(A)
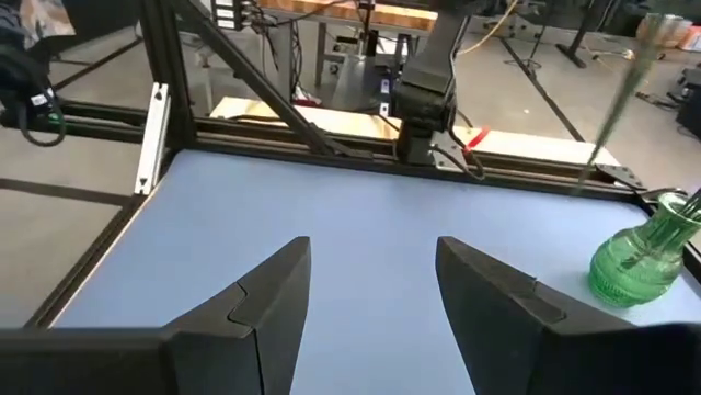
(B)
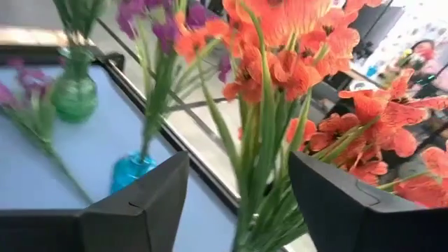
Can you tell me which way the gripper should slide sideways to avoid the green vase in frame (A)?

Left.

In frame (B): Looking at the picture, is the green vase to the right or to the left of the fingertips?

Left.

